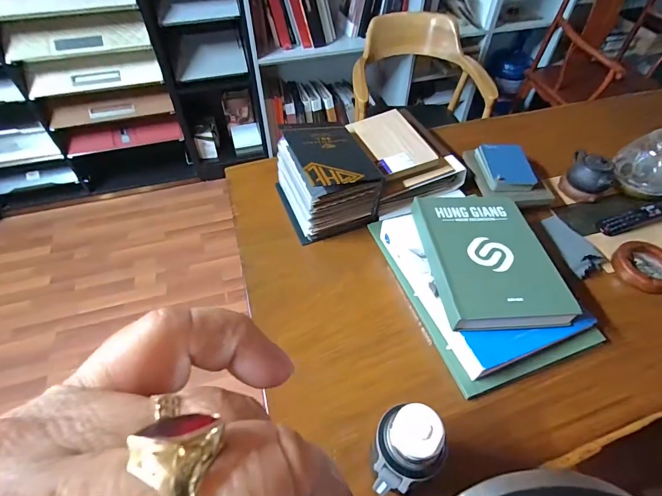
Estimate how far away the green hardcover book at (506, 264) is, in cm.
69.0
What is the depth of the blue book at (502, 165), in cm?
88.5
